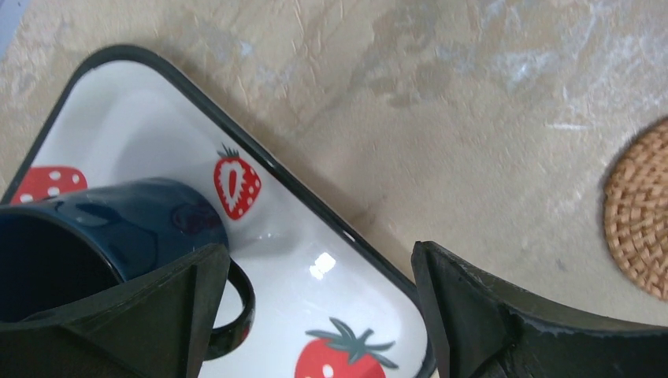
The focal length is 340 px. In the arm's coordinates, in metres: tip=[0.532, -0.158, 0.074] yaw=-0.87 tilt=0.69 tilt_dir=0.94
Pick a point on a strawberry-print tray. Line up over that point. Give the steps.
Strawberry-print tray: at (135, 126)
Going straight down, the gripper lands at: (336, 228)
Error right in the image ≈ -0.124 m
Error up in the image ≈ 0.055 m
Image right, in the arm's axes = (cos(yaw), sin(yaw)) = (cos(-0.87), sin(-0.87)) = (0.645, -0.764)
Image up, in the arm's axes = (-sin(yaw), cos(yaw)) = (0.764, 0.645)
Move = error right * image right + error up * image up = -0.124 * (0.645, -0.764) + 0.055 * (0.764, 0.645) = (-0.038, 0.130) m
Goal = tip + move = (0.532, -0.158) + (-0.038, 0.130) = (0.494, -0.028) m
Length of the move = sqrt((-0.038)^2 + 0.130^2) = 0.135 m
Lined up before the move (within 0.02 m)? 0.135 >= 0.02, so no
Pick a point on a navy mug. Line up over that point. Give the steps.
Navy mug: at (89, 238)
Going straight down, the gripper lands at: (336, 228)
Error right in the image ≈ -0.088 m
Error up in the image ≈ 0.009 m (measured in the arm's xy plane; from this camera angle, the point appears below the landing spot)
Image right, in the arm's axes = (cos(yaw), sin(yaw)) = (cos(-0.87), sin(-0.87)) = (0.645, -0.764)
Image up, in the arm's axes = (-sin(yaw), cos(yaw)) = (0.764, 0.645)
Move = error right * image right + error up * image up = -0.088 * (0.645, -0.764) + 0.009 * (0.764, 0.645) = (-0.050, 0.073) m
Goal = tip + move = (0.532, -0.158) + (-0.050, 0.073) = (0.482, -0.085) m
Length of the move = sqrt((-0.050)^2 + 0.073^2) = 0.088 m
Lined up before the move (within 0.02 m)? 0.088 >= 0.02, so no
